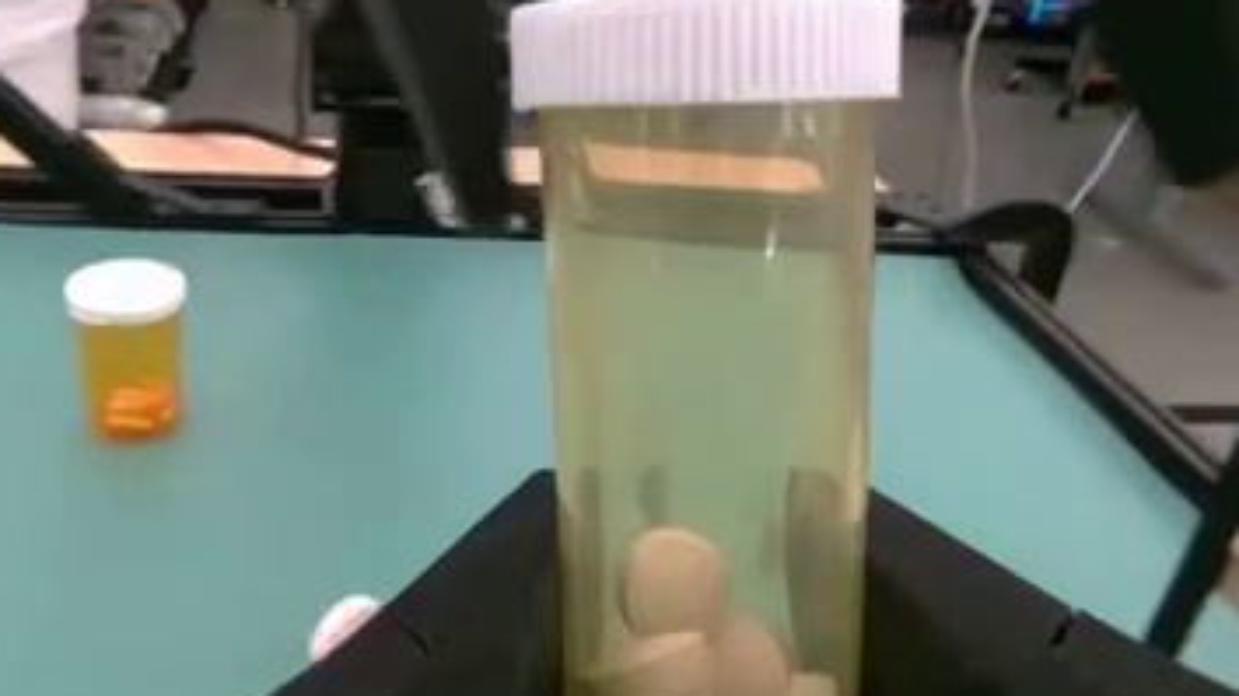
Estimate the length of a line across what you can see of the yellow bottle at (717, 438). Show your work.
Real size ≈ 2.2 cm
Opposite edges: (554, 438), (869, 438)
Size in the image = 869 - 554 = 315 px
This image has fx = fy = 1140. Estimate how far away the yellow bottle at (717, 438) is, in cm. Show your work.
Distance = focal length × real size / size in the image = 1140 × 2.2 / 315 = 8.0 cm
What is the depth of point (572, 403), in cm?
7.8
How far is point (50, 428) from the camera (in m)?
0.473
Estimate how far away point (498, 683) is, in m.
0.065
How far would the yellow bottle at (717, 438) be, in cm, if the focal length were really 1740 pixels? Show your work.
Distance = focal length × real size / size in the image = 1740 × 2.2 / 315 = 12.2 cm
